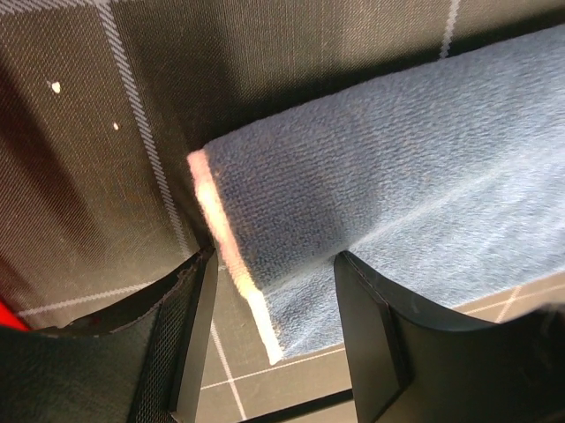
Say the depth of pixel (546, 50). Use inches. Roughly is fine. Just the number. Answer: 5
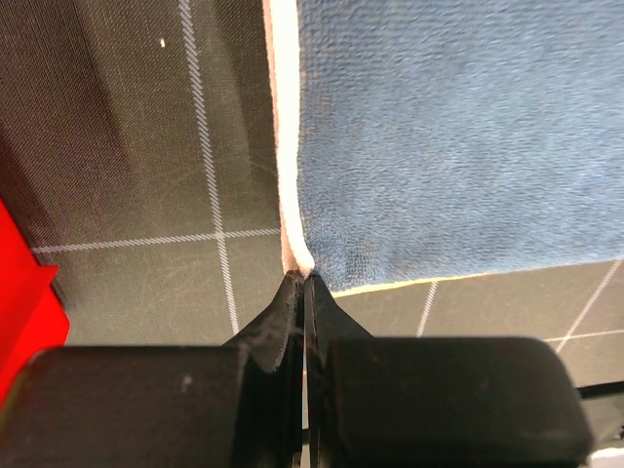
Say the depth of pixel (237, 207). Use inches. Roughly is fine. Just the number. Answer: 6
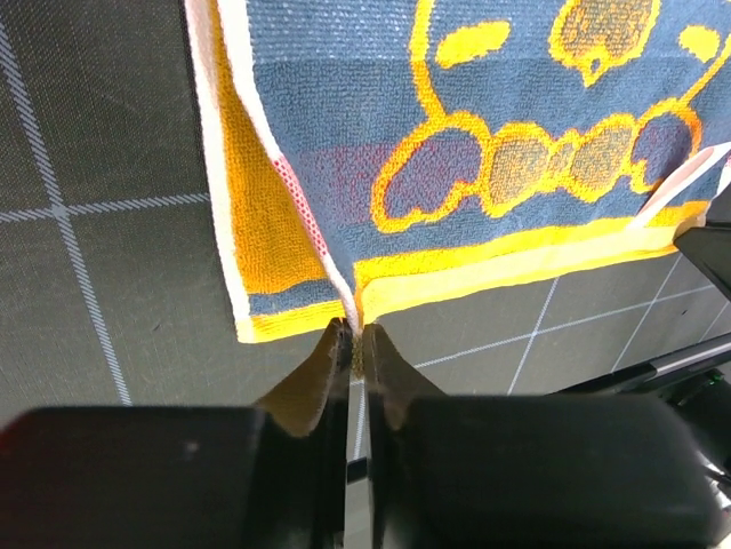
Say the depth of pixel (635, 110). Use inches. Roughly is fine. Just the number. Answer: 7
